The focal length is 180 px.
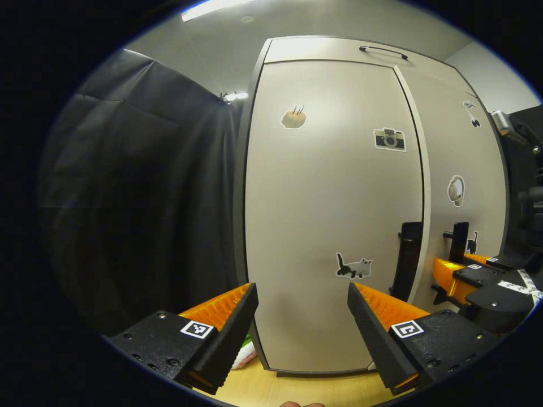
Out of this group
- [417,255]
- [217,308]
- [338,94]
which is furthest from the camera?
[338,94]

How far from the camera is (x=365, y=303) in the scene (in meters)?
0.097

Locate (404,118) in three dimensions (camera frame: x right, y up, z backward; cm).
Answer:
(19.5, 15.2, -19.3)

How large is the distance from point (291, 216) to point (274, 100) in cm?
20.7

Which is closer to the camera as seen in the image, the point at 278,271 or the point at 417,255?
the point at 417,255

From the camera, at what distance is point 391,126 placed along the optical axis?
199 mm

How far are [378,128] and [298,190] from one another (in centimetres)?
15.8

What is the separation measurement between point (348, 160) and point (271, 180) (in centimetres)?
10.8

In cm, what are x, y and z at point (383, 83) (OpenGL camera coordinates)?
(17.6, 23.8, -19.7)

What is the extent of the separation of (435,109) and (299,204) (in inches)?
12.02

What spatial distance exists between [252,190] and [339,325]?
287mm

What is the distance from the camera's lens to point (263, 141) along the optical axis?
0.247m

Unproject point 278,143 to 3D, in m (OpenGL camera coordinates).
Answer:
(0.007, 0.096, -0.242)

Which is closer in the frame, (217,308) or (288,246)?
(217,308)

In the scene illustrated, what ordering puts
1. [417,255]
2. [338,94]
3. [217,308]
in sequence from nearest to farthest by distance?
1. [217,308]
2. [417,255]
3. [338,94]

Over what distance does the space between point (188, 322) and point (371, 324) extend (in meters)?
0.107

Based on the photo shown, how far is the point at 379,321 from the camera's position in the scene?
0.070m

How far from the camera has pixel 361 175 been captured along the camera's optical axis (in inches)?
8.38

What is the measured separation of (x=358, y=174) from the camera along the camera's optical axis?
21.4 cm

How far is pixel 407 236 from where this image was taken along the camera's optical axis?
0.164 m

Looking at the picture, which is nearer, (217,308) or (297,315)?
(217,308)

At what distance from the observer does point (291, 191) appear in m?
0.237

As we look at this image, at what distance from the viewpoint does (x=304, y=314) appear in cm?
23.6
